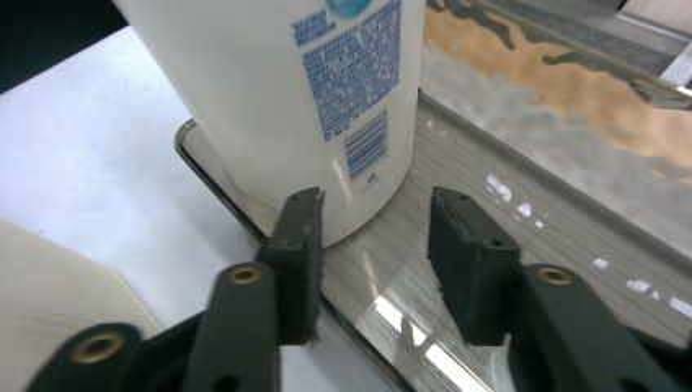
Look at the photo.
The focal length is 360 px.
how much behind the tray floor @ 529,240 is the spot at 49,218
Answer: 36 millimeters.
Which is the more distant of the spot at 368,329 and the spot at 501,108?
Answer: The spot at 501,108.
I'm trying to tell which is farther from the camera, the spot at 448,116 or the spot at 275,43.
Answer: The spot at 448,116.
I need to know: is the spot at 139,108 nearer the camera than the spot at 583,304 is?
Answer: No.
Determine the distance from the spot at 49,218 to the tray floor @ 529,240.
Answer: 287 millimeters.
What is the direct line distance between the spot at 368,329 and the spot at 275,43?
Answer: 136 millimeters.
